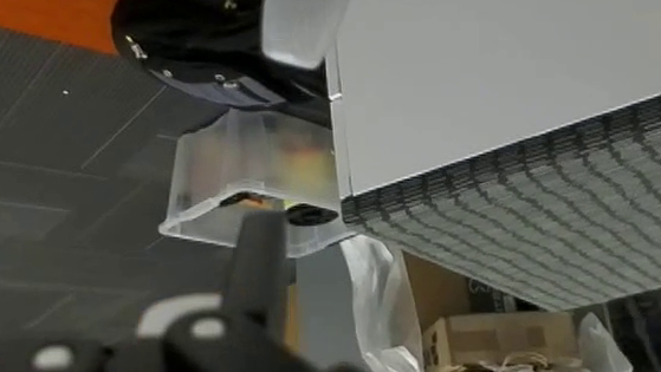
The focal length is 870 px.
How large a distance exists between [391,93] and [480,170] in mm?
187

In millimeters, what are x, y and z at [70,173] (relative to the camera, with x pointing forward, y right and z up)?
(2440, -723, 38)

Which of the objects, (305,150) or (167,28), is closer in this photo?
(167,28)

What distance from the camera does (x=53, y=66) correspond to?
6.257 ft

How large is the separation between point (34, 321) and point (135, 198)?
1.466 meters

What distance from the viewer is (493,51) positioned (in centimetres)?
111.4

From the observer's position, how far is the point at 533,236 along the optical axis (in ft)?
4.166

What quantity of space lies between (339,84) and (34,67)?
0.944m

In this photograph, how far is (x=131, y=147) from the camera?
2307mm

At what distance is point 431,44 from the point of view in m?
1.178

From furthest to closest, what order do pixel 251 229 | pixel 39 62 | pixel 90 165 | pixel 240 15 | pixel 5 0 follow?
pixel 90 165, pixel 39 62, pixel 5 0, pixel 240 15, pixel 251 229

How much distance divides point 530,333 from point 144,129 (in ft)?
3.556

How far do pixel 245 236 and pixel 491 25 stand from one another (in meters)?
1.036

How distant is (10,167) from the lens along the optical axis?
2.366 metres

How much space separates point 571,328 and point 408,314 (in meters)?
0.399

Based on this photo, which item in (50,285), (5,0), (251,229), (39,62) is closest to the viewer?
(251,229)

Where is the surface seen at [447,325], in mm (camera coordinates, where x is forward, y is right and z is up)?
(2074, 279, -330)

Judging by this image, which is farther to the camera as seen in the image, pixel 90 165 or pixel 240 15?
pixel 90 165

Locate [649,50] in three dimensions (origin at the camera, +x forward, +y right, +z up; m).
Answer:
(0.991, 0.370, 0.158)

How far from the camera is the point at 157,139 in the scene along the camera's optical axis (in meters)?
2.273

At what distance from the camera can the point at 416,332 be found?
213.9 cm

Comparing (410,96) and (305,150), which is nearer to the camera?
(410,96)

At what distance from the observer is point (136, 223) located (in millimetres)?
2829
